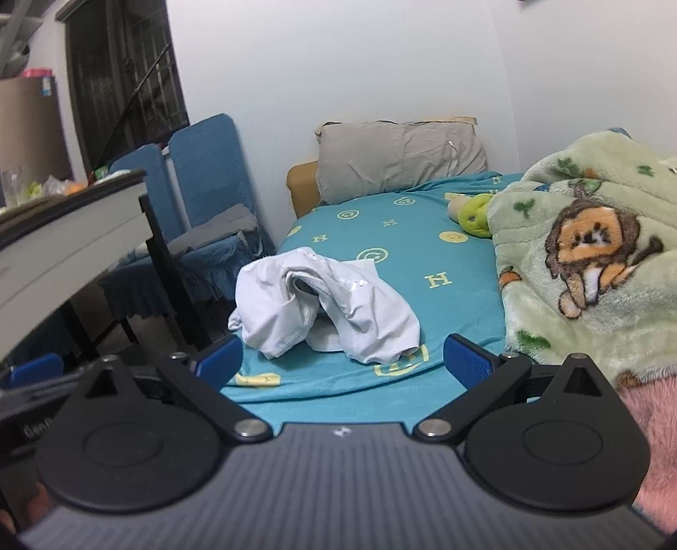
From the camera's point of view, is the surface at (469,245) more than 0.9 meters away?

No.

